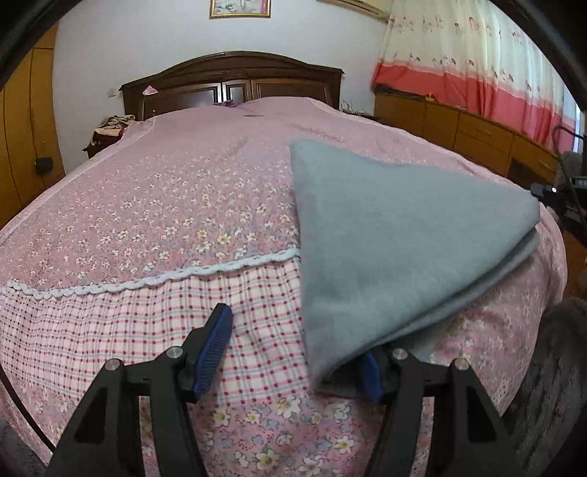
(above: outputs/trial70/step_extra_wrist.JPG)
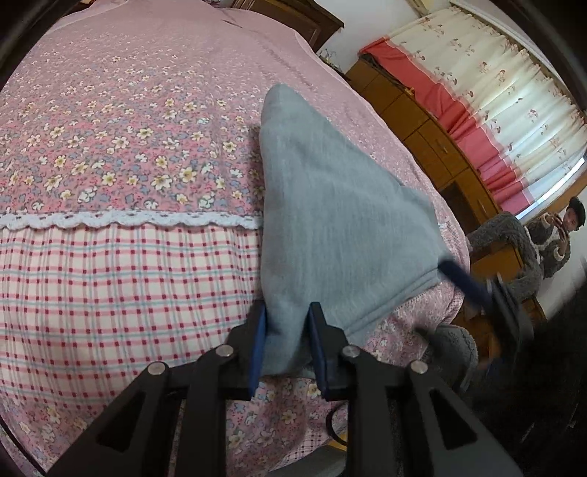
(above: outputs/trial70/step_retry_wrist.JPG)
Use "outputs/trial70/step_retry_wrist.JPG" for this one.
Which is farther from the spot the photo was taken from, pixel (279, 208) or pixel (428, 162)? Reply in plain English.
Farther: pixel (428, 162)
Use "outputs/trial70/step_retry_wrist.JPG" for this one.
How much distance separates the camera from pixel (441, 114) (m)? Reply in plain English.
Roughly 1.47m from the viewpoint.
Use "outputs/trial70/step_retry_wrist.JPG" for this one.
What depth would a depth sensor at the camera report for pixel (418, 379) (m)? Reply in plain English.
The camera is 0.06m from pixel (418, 379).
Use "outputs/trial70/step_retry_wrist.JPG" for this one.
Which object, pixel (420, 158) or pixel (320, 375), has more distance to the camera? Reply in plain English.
It's pixel (420, 158).
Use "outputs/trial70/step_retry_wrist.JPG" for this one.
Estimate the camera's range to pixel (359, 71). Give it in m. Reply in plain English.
I'd estimate 1.86m.
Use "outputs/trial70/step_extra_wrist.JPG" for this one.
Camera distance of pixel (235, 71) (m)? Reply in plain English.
That's 1.47m.
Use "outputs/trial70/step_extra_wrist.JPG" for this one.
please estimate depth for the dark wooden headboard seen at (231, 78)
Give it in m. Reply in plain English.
The camera is 1.50m from the dark wooden headboard seen at (231, 78).
